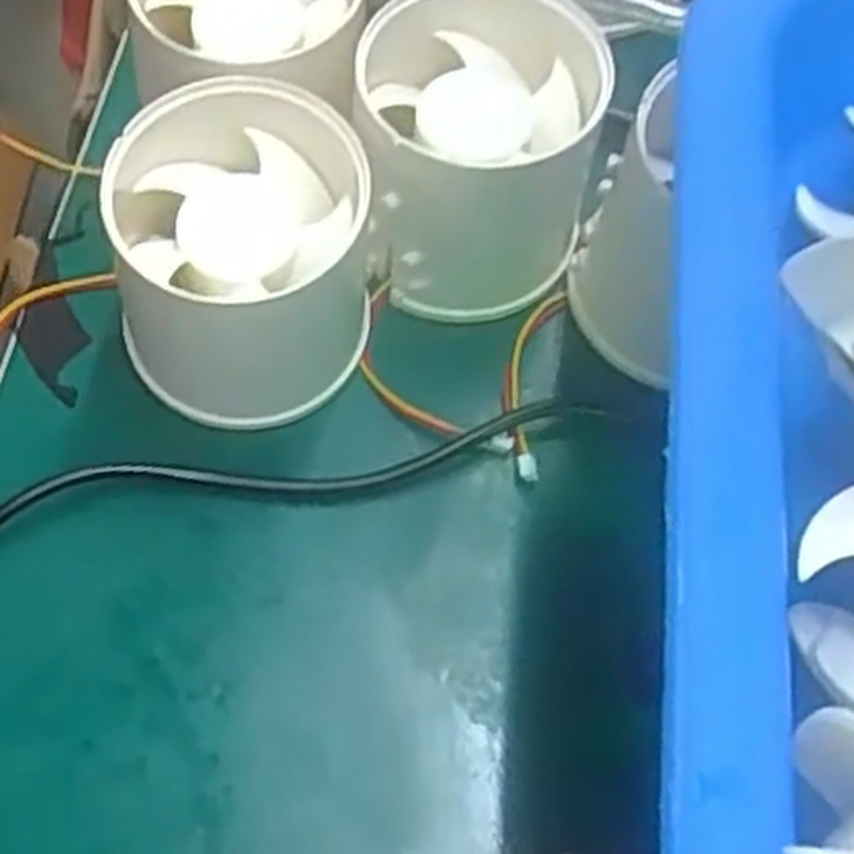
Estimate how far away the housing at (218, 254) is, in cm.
25.1
